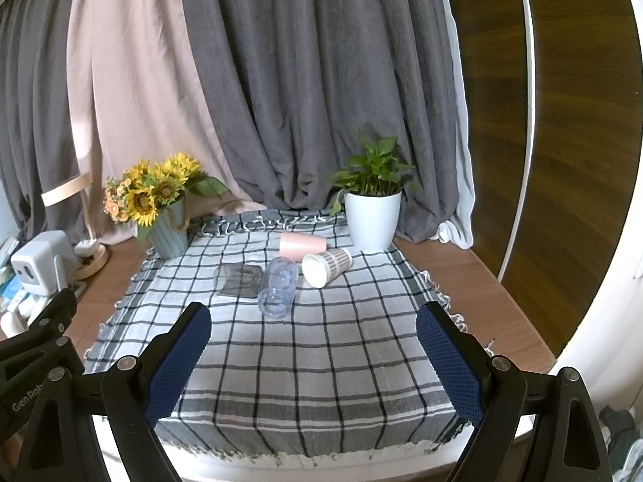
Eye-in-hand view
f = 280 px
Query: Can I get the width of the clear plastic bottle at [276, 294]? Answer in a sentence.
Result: The clear plastic bottle at [276, 294] is roughly 6.6 cm across.
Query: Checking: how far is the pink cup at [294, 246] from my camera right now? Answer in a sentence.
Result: In this image, the depth of the pink cup at [294, 246] is roughly 63.7 cm.
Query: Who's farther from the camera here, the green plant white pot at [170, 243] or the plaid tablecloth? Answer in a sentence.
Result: Of the green plant white pot at [170, 243] and the plaid tablecloth, the one farther from the camera is the green plant white pot.
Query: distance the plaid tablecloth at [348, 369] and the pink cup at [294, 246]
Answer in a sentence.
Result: The vector from the plaid tablecloth at [348, 369] to the pink cup at [294, 246] has a length of 31.6 cm.
